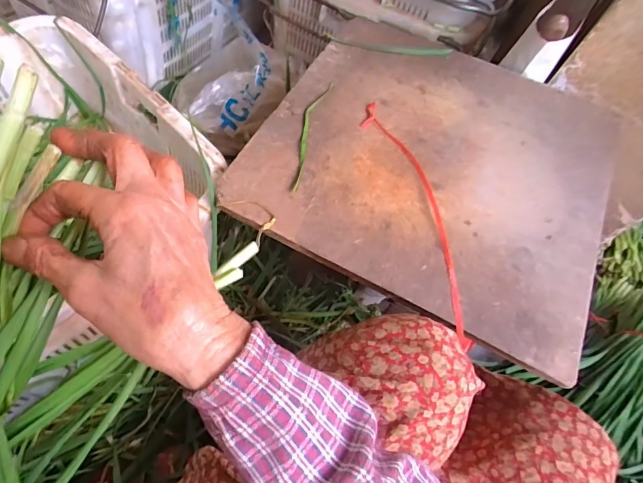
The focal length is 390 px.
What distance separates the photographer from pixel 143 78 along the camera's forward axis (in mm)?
877

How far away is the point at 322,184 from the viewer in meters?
0.48

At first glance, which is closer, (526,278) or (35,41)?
(526,278)

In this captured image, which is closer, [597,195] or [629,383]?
[597,195]

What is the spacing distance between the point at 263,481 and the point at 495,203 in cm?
43.1

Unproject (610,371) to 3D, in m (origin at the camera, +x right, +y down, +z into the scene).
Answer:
(0.460, 0.211, 0.698)

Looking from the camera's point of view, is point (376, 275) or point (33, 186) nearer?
point (33, 186)

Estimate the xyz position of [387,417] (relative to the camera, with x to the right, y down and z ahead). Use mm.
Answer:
(53, 146, 333)

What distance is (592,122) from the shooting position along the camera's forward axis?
1.948ft

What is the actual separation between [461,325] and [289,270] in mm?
381

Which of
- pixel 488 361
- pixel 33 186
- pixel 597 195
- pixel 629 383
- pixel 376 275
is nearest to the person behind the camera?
pixel 33 186

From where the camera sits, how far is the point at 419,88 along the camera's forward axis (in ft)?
1.93

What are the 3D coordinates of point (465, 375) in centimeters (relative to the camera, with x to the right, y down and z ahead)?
(12.2, 11.6, 35.6)

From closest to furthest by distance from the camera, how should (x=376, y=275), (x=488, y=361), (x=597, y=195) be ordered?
(x=376, y=275) → (x=597, y=195) → (x=488, y=361)

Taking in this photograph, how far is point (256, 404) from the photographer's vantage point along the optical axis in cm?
17.5

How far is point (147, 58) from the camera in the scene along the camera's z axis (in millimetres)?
848

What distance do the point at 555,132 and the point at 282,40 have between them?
2.062 feet

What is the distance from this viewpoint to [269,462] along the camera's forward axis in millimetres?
179

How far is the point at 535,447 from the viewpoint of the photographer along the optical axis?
40.3cm

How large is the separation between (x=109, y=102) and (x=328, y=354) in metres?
0.56

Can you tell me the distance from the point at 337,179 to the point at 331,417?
329 millimetres

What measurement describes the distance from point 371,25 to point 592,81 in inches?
13.16

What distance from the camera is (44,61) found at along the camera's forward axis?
60.8cm
